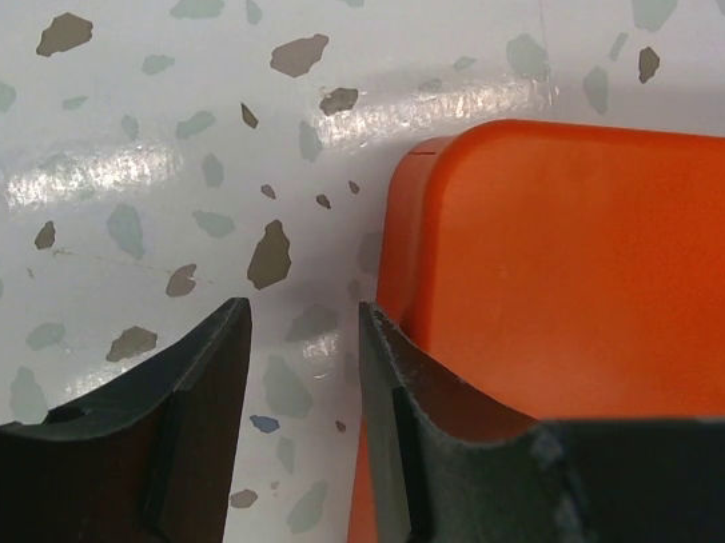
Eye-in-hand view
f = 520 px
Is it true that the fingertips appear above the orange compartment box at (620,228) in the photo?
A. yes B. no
B
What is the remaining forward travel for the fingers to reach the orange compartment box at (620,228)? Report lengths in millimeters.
9mm
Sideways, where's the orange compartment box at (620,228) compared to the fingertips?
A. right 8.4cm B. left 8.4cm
A
